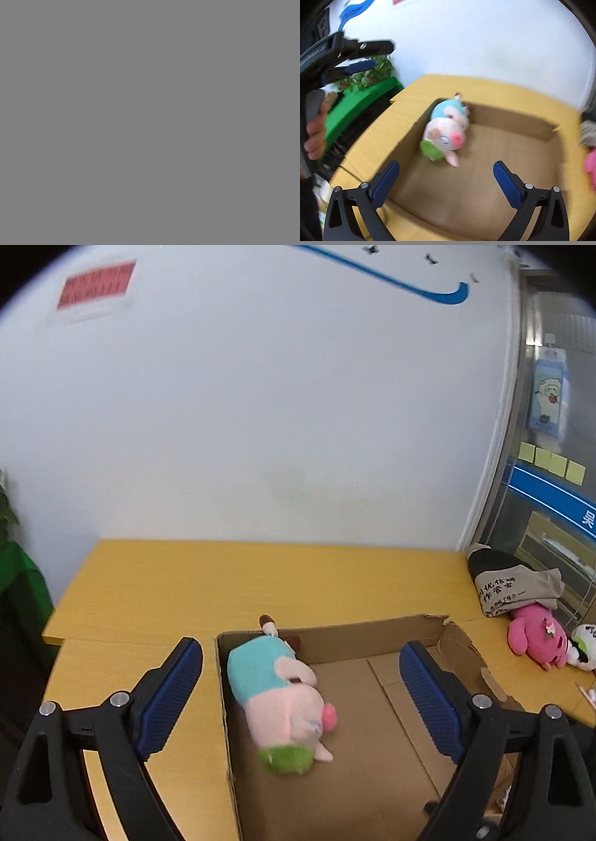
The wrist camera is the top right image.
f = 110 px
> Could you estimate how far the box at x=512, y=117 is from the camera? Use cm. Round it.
33 centimetres
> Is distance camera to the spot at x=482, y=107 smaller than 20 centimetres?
No
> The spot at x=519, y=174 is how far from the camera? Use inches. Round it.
10 inches
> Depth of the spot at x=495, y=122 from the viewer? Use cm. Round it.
37 centimetres
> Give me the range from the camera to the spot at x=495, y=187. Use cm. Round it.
25 centimetres
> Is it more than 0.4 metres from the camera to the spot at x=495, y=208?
No
